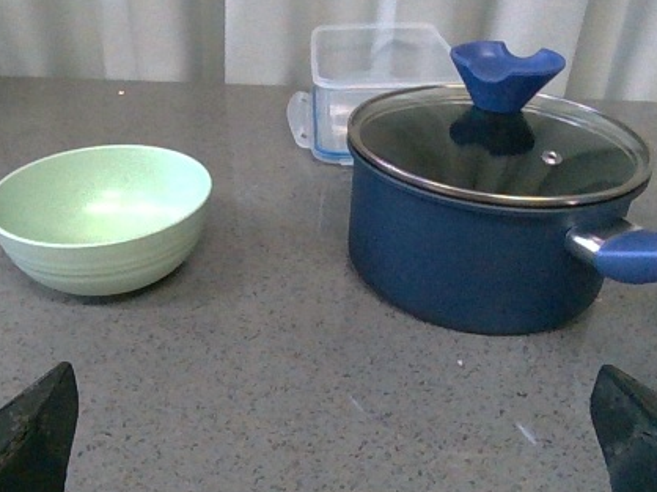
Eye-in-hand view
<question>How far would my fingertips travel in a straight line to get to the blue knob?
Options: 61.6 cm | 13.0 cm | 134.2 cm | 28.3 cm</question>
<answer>28.3 cm</answer>
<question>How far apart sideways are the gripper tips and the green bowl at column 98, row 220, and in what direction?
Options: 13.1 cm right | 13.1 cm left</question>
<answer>13.1 cm left</answer>
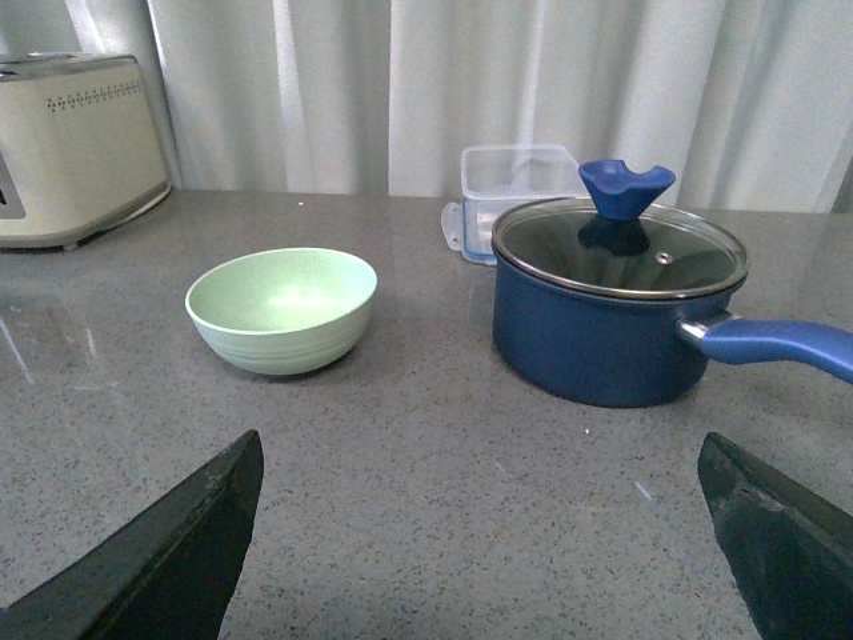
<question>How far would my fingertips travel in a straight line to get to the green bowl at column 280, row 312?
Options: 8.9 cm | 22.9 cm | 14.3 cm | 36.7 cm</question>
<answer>36.7 cm</answer>
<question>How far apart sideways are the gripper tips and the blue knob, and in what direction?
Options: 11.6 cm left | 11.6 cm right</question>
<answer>11.6 cm right</answer>
